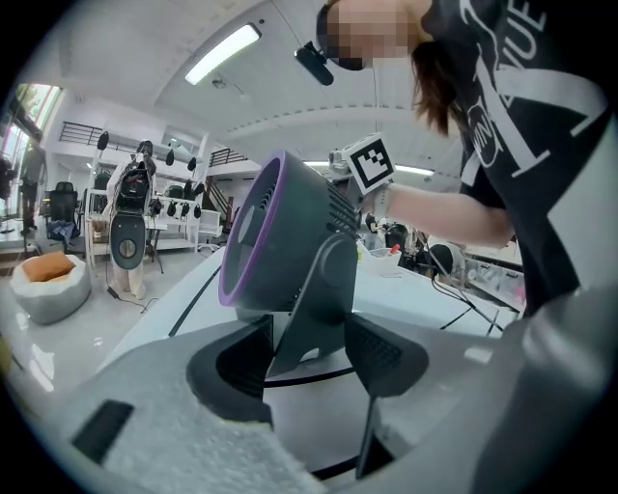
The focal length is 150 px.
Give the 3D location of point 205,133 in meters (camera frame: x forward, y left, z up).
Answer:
(2.382, 2.324, 2.483)

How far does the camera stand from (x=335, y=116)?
1.978 m

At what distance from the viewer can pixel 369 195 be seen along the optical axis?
21.8 cm

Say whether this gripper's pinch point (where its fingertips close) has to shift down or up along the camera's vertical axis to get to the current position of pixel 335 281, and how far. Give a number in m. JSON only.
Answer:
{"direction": "up", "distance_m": 0.031}

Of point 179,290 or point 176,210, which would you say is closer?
point 179,290

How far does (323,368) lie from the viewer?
113 mm

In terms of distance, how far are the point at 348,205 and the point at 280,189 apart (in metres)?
0.063

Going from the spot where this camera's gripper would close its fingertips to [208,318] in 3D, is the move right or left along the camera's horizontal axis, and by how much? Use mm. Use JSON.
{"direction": "left", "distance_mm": 131}

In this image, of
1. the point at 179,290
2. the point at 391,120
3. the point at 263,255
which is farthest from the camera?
the point at 391,120

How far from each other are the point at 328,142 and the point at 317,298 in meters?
3.840

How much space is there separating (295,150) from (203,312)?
4366 millimetres

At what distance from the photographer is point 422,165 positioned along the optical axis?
290.1 centimetres

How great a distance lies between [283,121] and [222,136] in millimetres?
1695

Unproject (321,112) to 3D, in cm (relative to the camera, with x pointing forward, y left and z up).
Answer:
(201.0, -21.2, 228.5)

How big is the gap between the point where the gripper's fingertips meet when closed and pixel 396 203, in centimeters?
19.9

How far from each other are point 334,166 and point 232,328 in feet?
0.777

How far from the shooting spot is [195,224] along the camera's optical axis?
96.19 inches

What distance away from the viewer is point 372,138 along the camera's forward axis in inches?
6.33

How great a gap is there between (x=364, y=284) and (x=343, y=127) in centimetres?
318.6

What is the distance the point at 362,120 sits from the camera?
1.894 metres

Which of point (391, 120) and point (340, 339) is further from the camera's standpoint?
point (391, 120)

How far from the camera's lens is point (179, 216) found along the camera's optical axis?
215.1 cm

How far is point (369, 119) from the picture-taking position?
6.041ft

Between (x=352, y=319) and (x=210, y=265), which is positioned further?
(x=210, y=265)

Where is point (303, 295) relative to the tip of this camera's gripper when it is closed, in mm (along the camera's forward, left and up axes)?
(-31, 11, 24)

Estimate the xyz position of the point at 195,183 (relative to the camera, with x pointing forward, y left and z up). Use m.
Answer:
(2.249, 2.156, 1.149)

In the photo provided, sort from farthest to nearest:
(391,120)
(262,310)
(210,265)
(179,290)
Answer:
(391,120)
(210,265)
(179,290)
(262,310)
